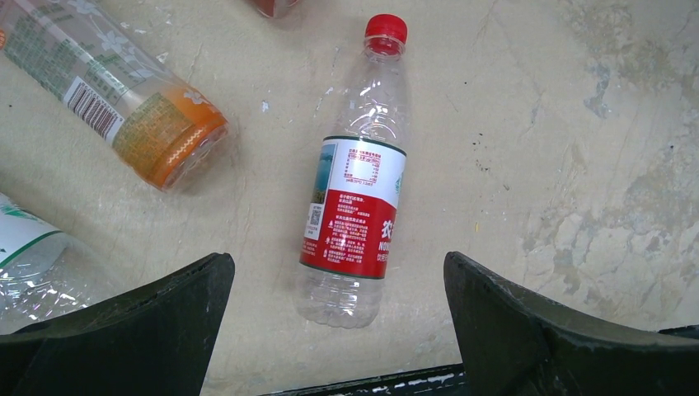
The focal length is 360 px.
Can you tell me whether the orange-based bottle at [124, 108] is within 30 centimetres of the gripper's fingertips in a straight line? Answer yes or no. Yes.
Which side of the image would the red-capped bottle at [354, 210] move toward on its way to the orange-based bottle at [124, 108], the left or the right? Left.
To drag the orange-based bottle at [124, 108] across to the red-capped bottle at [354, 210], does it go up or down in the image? Down.
